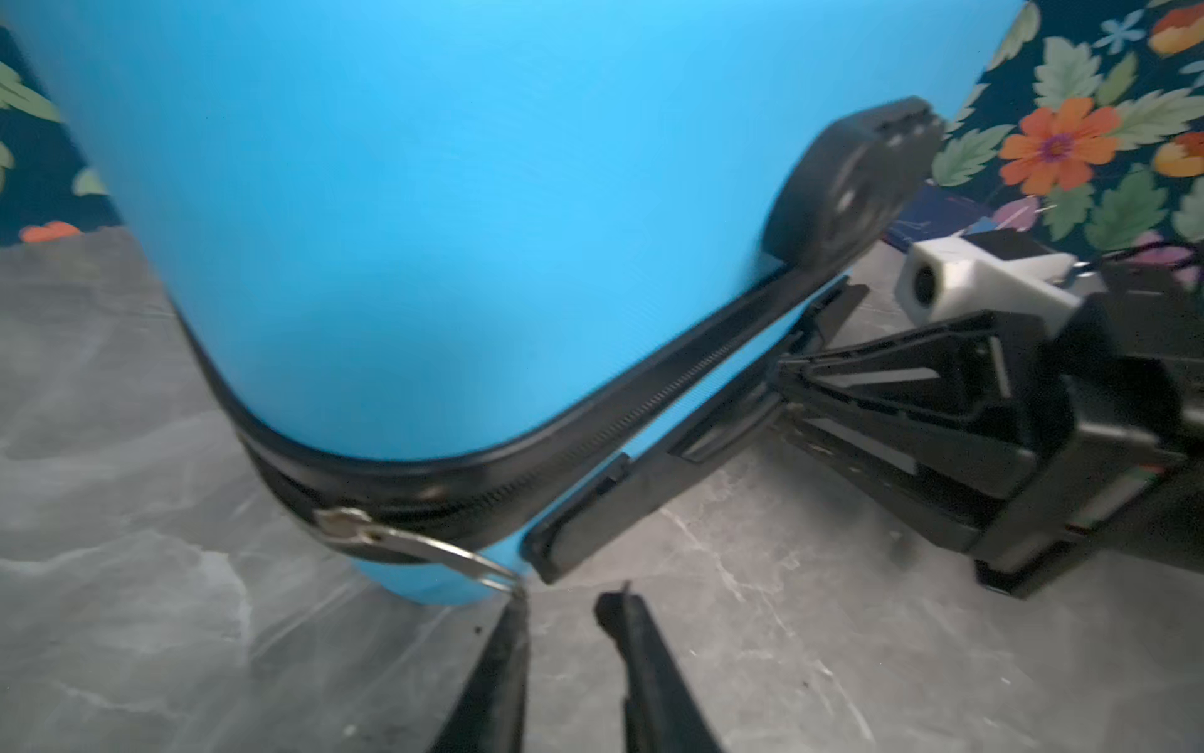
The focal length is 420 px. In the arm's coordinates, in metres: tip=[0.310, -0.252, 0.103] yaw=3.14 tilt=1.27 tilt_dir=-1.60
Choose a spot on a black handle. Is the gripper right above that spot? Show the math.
Black handle: at (626, 502)
Going straight down, the gripper lands at: (557, 716)
Gap right in the picture ≈ 0.019 m
Gap up in the picture ≈ 0.043 m
Picture right, in the arm's axes = (cos(yaw), sin(yaw)) = (cos(3.14), sin(3.14)) = (-1.000, 0.002)
Picture up, in the arm's axes = (-sin(yaw), cos(yaw)) = (-0.002, -1.000)
Move = gap right × picture right + gap up × picture up = 0.019 × (-1.000, 0.002) + 0.043 × (-0.002, -1.000) = (-0.019, -0.043) m
Goal = tip + move = (0.310, -0.252) + (-0.019, -0.043) = (0.291, -0.295) m
Length of the move = √((-0.019)² + (-0.043)²) = 0.047 m
Lined up (within 0.02 m)? 0.047 ≥ 0.02, so no
